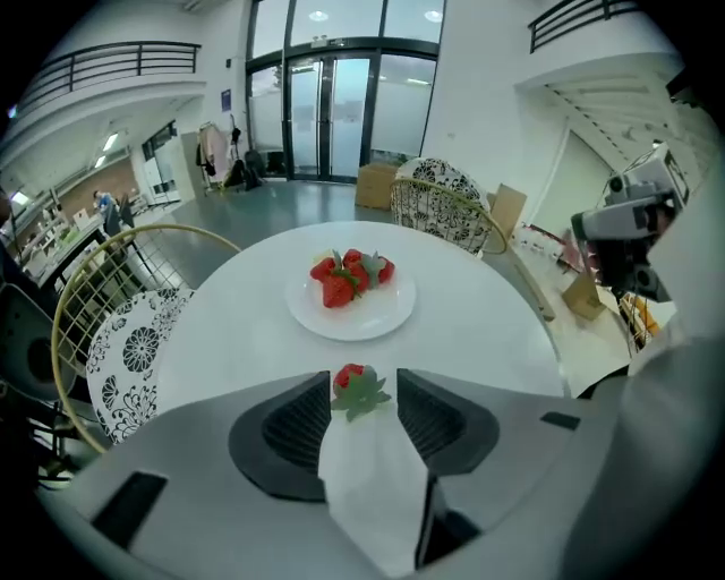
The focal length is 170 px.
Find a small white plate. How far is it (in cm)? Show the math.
Position in the image: (374, 315)
Endpoints: (288, 309), (415, 299)
Size in the image = √((415 - 288)² + (309 - 299)²) = 127 px
Actual size ≈ 14.1 cm
Depth = focal length × actual size / size in the image = 170 × 14.1 / 127 = 18.9 cm
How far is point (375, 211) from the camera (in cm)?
227.3
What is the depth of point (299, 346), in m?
0.150
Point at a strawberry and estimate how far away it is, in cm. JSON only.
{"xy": [343, 383], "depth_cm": 10.1}
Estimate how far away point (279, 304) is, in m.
0.182
